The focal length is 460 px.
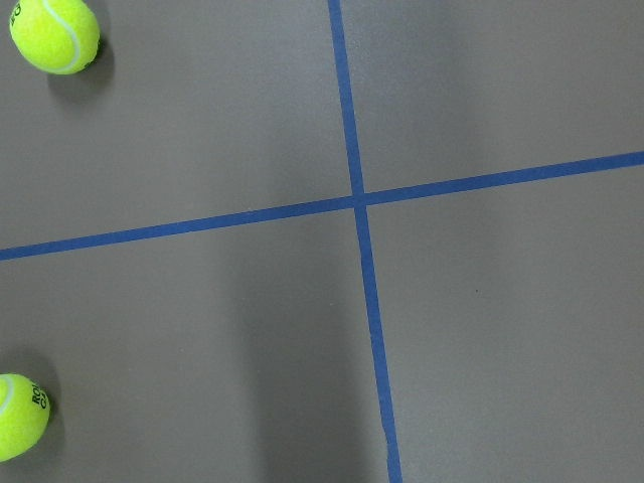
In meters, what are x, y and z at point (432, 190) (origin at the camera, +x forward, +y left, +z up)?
(0.372, -0.088, 0.039)

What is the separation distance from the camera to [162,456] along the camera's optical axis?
1.291 feet

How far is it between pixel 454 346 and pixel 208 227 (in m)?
0.225

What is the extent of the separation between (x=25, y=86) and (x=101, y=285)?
8.09 inches

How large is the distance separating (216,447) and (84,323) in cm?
16.1

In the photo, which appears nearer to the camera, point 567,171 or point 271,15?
point 567,171

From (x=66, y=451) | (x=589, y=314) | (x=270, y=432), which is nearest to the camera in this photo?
(x=589, y=314)

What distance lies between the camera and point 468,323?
362 mm

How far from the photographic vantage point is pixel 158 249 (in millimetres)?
406

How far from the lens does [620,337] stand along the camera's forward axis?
344mm

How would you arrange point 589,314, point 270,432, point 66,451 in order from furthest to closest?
1. point 66,451
2. point 270,432
3. point 589,314

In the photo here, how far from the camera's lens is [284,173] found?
392 millimetres

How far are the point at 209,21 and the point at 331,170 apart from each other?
175mm

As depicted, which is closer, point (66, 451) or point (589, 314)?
point (589, 314)

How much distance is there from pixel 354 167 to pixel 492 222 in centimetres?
11.8

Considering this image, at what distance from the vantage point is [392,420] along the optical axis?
0.366 metres

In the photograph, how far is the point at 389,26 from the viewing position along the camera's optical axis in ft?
1.263

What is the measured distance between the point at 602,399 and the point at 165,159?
1.313 ft

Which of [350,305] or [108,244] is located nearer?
[350,305]

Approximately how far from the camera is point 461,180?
14.52 inches

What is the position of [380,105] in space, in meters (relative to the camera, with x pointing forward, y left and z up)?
(0.382, -0.048, 0.111)

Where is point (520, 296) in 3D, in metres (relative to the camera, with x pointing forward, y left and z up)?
(0.357, -0.153, -0.043)

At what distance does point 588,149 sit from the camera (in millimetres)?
355
